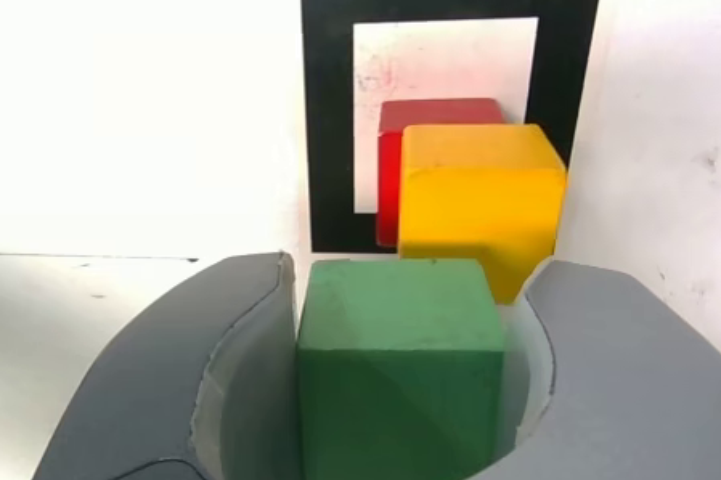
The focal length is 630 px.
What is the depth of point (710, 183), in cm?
22.6
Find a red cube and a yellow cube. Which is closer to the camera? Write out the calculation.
Red cube: pixel (418, 108), depth ≈ 21.8 cm
Yellow cube: pixel (482, 195), depth ≈ 15.6 cm
Comparison: 15.6 < 21.8
Answer: yellow cube
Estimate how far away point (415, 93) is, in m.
0.225
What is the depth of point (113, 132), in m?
0.249
